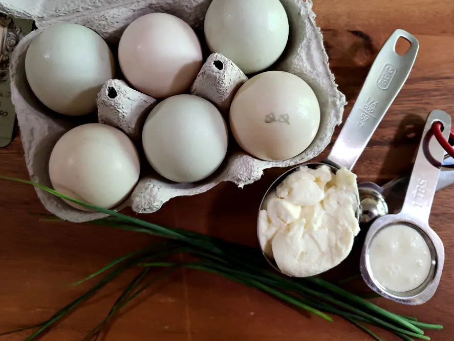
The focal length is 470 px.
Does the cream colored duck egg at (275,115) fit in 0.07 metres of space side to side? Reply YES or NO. YES
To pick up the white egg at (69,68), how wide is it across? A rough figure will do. My estimate is 0.05 metres.
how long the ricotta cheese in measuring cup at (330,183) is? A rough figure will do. 0.14 metres.
